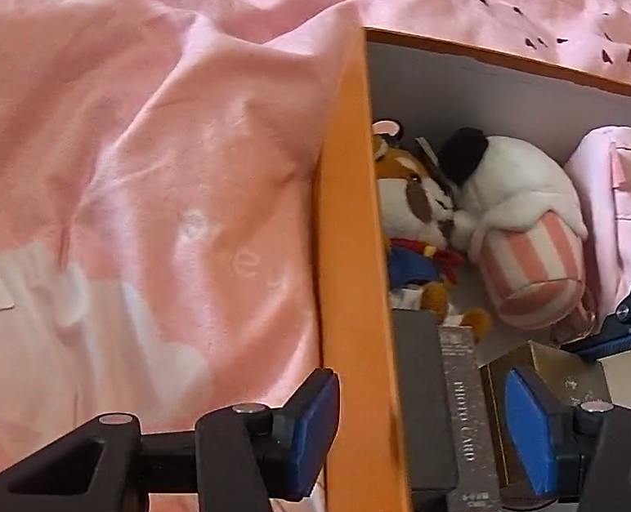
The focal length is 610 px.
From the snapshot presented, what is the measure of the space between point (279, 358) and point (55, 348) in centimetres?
10.6

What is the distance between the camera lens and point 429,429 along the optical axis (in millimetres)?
218

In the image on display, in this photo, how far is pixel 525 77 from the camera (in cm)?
30.6

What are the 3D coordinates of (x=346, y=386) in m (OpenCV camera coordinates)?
(0.012, 0.052, 0.239)

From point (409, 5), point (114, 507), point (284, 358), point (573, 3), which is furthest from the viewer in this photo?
point (573, 3)

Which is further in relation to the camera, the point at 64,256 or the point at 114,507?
the point at 64,256

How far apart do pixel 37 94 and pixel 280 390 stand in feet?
0.66

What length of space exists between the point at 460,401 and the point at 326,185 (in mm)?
132

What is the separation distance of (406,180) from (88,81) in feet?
0.60

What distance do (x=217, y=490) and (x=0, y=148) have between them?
10.67 inches

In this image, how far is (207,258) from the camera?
0.948ft

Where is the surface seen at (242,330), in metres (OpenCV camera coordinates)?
(-0.035, 0.035, 0.284)

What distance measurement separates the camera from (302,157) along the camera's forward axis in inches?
13.73

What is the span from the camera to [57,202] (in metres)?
0.29

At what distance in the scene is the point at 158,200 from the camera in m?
0.29

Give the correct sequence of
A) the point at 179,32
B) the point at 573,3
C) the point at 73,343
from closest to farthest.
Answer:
1. the point at 73,343
2. the point at 179,32
3. the point at 573,3

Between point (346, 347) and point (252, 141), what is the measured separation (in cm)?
13.4

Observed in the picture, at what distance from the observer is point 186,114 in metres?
0.31

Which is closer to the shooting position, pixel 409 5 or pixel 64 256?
pixel 64 256

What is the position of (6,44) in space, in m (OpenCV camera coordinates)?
(-0.172, -0.110, 0.286)

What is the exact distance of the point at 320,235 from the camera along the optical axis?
31.8 centimetres

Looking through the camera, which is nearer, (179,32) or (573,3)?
(179,32)

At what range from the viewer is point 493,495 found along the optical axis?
0.22 meters
